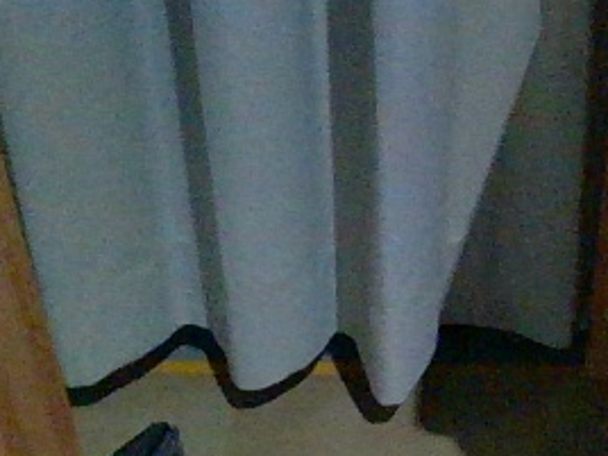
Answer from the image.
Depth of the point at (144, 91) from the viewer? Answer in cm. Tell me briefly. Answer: Seen from the camera, the point at (144, 91) lies at a depth of 79.7 cm.
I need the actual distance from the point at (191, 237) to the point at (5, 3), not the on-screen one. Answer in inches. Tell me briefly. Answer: Measured in 3D, the distance from the point at (191, 237) to the point at (5, 3) is 10.6 in.
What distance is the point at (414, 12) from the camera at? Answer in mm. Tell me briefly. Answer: Relative to the camera, the point at (414, 12) sits at a depth of 663 mm.
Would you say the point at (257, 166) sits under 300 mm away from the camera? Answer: No
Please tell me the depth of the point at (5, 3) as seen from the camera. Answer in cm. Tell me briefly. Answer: The estimated depth of the point at (5, 3) from the camera is 69.9 cm.
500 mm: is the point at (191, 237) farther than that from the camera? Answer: Yes
